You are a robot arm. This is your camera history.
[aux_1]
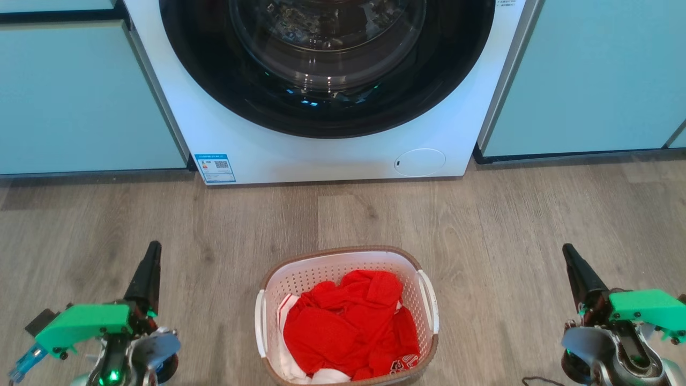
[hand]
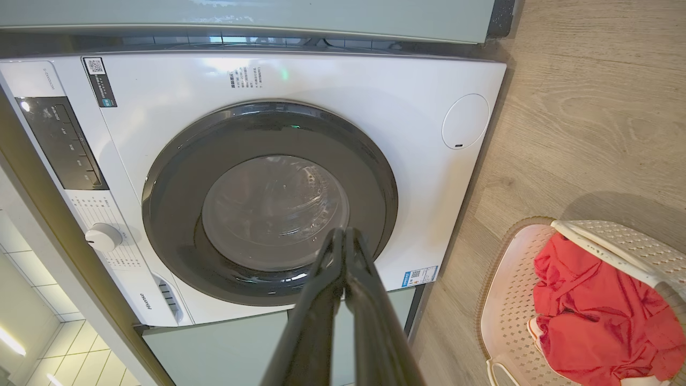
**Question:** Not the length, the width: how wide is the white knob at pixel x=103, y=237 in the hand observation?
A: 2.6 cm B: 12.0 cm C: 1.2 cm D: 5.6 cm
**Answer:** D

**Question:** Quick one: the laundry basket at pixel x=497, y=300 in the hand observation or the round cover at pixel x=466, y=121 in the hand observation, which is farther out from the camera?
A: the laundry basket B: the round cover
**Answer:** B

